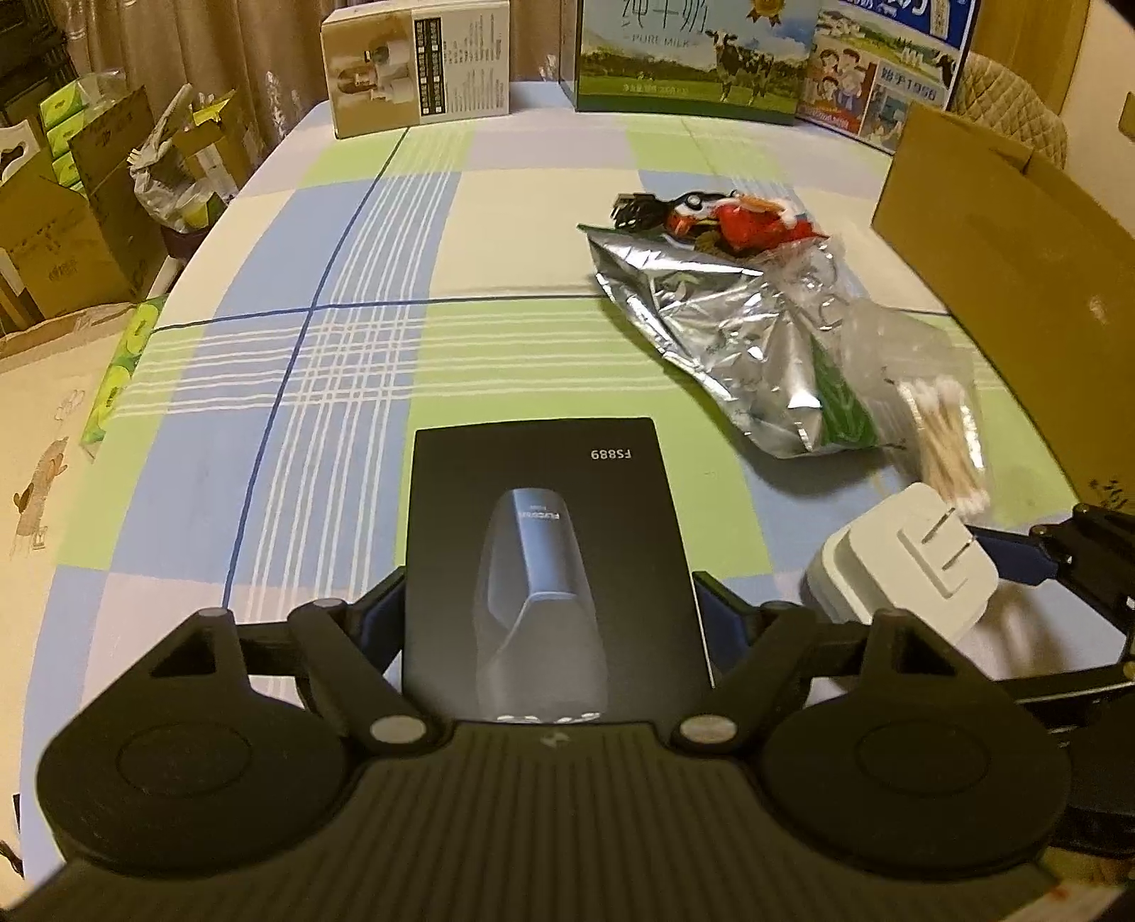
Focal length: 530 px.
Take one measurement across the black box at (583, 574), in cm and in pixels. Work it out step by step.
Real size ≈ 7.0 cm
Opposite edges: (407, 568), (689, 578)
Size in the image = √((689 - 407)² + (578 - 568)²) = 282 px
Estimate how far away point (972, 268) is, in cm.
27.0
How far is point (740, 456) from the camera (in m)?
0.226
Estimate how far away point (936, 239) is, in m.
0.298
